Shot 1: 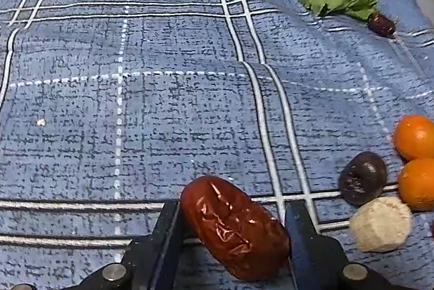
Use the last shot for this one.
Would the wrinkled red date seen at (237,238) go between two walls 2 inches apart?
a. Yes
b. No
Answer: a
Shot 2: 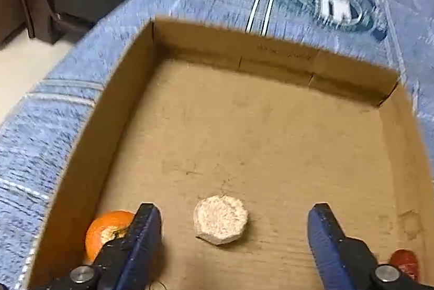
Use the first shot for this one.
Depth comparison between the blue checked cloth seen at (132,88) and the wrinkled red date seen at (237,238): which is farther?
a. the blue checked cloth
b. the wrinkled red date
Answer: a
